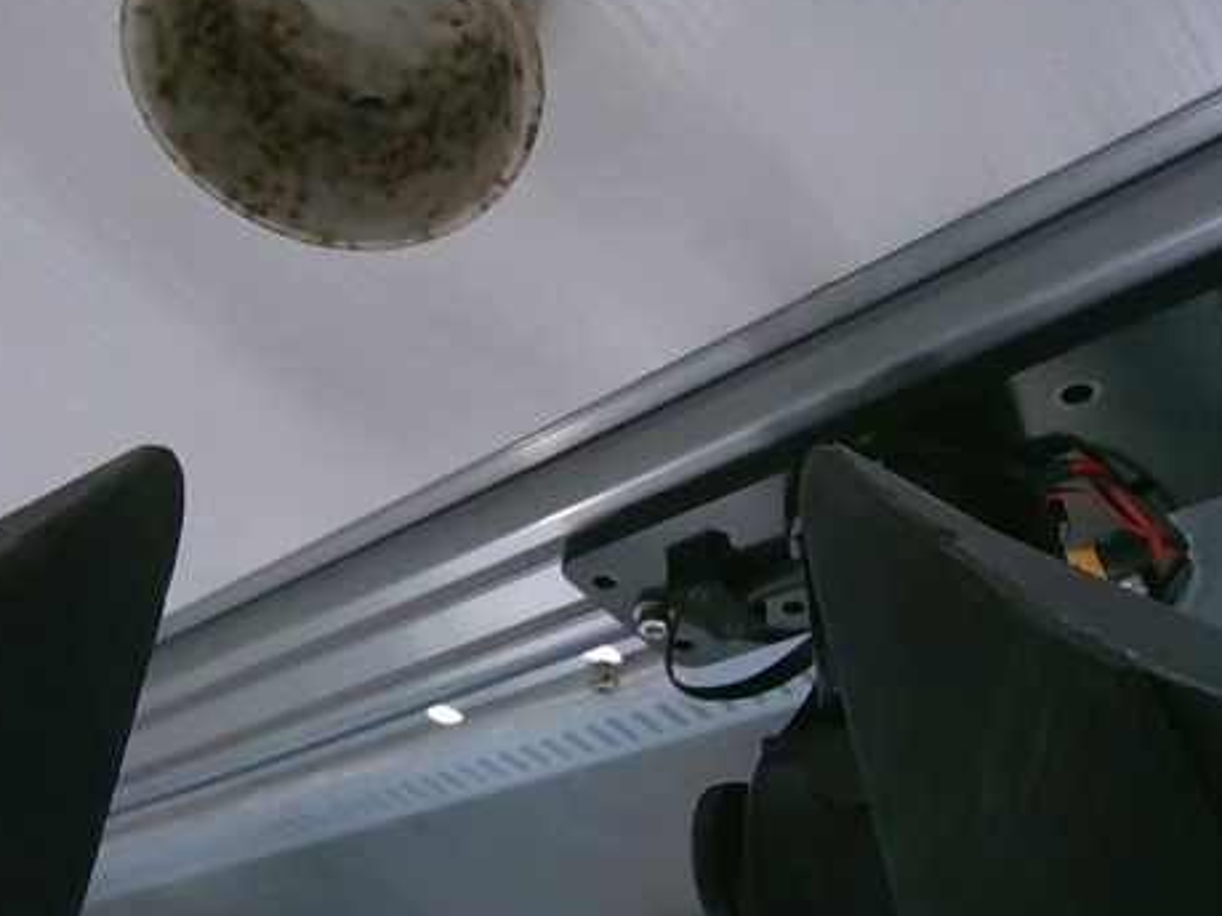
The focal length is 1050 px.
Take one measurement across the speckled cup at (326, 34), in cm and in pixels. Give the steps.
True size ≈ 7.0 cm
Edge pixels: (123, 45), (537, 23)
Size in the image = sqrt((537 - 123)^2 + (45 - 23)^2) = 415 px
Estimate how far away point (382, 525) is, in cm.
32.7
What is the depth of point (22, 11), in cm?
21.5
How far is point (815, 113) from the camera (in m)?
0.21
